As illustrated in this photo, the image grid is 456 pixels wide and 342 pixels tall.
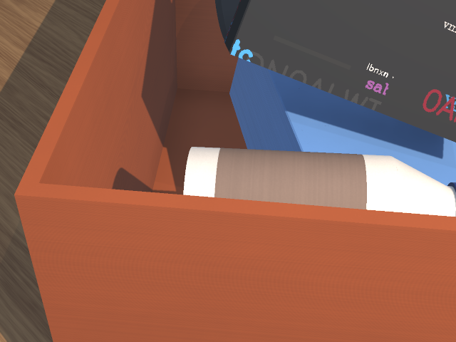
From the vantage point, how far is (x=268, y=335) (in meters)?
0.313

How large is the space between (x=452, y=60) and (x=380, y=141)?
7.2cm

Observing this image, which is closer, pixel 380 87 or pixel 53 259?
pixel 53 259

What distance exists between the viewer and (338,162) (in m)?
0.313

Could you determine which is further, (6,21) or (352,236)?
(6,21)

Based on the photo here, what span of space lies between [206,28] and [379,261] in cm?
42.5

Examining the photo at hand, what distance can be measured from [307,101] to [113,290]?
19.8cm

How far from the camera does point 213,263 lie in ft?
0.917

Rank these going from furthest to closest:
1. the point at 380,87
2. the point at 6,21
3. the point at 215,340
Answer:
the point at 6,21 > the point at 380,87 > the point at 215,340

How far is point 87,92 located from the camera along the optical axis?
0.332 m

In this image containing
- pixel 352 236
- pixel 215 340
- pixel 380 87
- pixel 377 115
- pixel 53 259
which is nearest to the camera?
pixel 352 236

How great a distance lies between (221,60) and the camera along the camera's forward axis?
66.8cm

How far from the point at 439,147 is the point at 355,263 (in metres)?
0.181

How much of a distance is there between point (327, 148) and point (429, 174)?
0.217 feet

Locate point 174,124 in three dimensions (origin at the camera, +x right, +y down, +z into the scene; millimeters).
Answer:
(-55, -47, 649)

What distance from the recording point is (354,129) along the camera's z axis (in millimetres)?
417

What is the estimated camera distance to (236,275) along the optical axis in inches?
11.16

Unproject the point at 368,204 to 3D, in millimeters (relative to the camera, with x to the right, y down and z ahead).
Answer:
(66, 16, 301)

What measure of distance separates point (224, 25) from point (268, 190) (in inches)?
9.77

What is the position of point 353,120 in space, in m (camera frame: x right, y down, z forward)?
(0.083, -0.034, 0.424)

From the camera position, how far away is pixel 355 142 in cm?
40.7

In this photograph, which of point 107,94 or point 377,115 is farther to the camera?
point 377,115

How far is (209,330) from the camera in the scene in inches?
12.34
